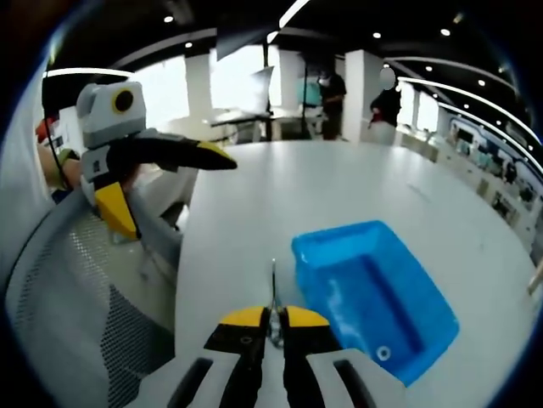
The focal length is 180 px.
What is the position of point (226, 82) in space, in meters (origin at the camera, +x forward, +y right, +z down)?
(2.998, -1.011, -2.954)

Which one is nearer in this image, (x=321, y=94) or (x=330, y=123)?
(x=321, y=94)

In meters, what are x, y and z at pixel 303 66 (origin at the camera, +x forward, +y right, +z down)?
(1.387, 0.315, -1.600)

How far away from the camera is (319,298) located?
0.129 m

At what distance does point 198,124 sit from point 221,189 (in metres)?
4.051

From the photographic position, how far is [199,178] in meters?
0.432

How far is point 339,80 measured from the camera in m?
1.681

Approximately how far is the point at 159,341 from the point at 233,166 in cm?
20.9

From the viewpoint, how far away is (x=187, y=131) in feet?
11.458

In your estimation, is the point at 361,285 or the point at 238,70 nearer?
the point at 361,285

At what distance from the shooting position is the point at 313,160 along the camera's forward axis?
52.5 cm

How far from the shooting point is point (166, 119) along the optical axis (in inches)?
124.69

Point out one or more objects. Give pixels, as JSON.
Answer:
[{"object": "mesh chair", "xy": [77, 290]}]

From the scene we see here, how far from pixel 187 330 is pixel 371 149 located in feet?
2.927

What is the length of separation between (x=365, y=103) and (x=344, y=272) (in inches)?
155.32

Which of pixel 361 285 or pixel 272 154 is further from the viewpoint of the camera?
pixel 272 154

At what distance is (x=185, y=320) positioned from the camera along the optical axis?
0.150 metres

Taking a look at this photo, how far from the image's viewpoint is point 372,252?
0.206 metres
